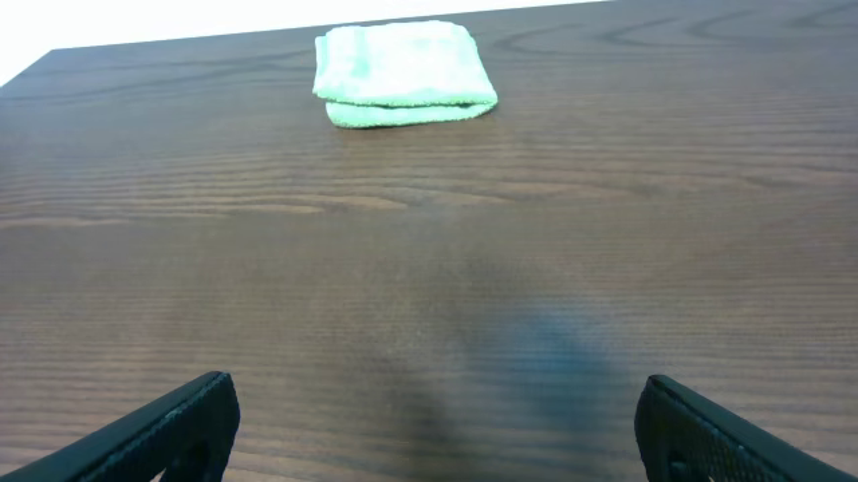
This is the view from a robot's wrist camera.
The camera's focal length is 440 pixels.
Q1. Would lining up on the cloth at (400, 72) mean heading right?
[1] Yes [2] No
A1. 2

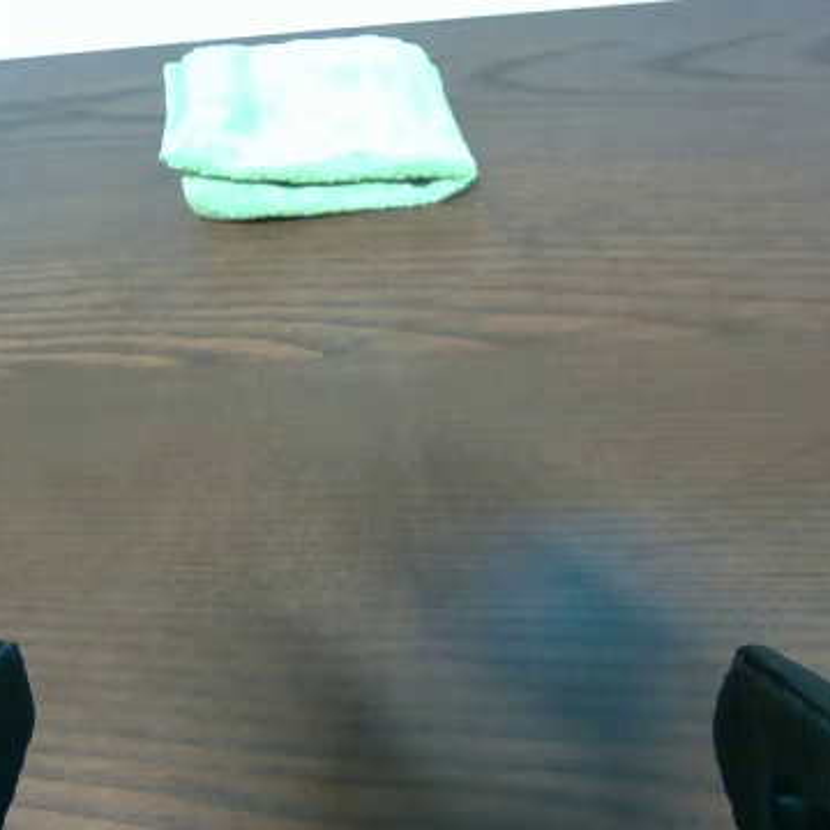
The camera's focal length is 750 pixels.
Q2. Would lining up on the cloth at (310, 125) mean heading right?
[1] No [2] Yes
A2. 1

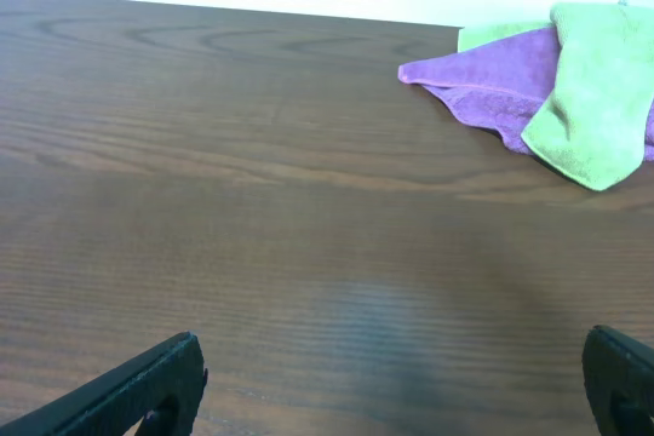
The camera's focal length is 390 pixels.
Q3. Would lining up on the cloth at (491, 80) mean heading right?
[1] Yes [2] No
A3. 1

